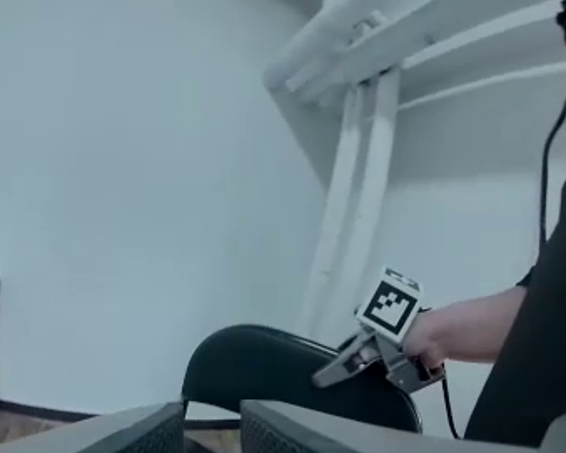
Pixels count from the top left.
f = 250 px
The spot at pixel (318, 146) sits 162.1 cm from the camera.
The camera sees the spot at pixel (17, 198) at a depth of 73.6 cm.
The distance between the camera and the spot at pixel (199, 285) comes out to 120.6 cm.
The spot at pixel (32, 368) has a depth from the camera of 69.2 cm.
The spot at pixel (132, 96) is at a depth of 103.7 cm.
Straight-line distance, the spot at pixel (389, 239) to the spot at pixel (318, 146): 74.3 cm.
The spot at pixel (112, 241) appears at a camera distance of 97.9 cm.
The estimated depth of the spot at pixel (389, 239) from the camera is 119.9 cm.
